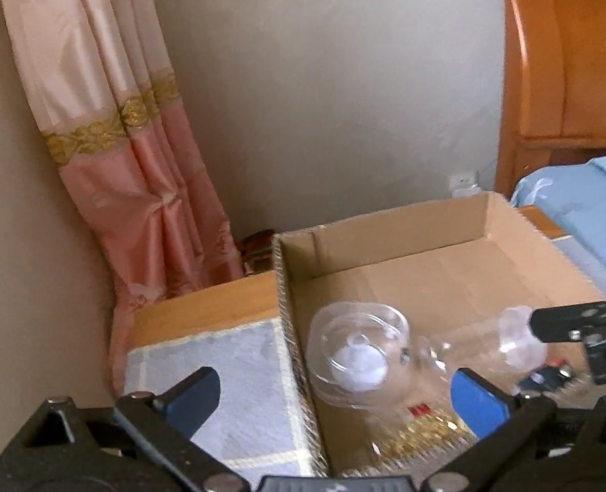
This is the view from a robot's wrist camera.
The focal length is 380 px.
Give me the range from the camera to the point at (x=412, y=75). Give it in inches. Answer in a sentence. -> The distance from the camera to the point at (x=412, y=75) comes out to 32.4 inches.
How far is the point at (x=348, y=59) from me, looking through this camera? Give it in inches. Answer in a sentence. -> Measured from the camera, the point at (x=348, y=59) is 31.3 inches away.
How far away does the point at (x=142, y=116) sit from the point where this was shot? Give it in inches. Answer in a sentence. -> In this image, the depth of the point at (x=142, y=116) is roughly 20.1 inches.
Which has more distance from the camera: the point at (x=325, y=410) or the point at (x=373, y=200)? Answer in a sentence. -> In terms of distance to the camera, between the point at (x=373, y=200) and the point at (x=325, y=410) the larger belongs to the point at (x=373, y=200).
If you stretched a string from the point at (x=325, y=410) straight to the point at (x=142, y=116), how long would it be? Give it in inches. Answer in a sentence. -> The point at (x=325, y=410) and the point at (x=142, y=116) are 18.6 inches apart.
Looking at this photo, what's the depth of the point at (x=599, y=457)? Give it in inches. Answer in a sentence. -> Looking through the camera, the point at (x=599, y=457) is about 1.9 inches away.
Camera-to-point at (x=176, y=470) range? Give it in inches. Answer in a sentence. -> From where the picture was taken, the point at (x=176, y=470) is about 2.4 inches away.
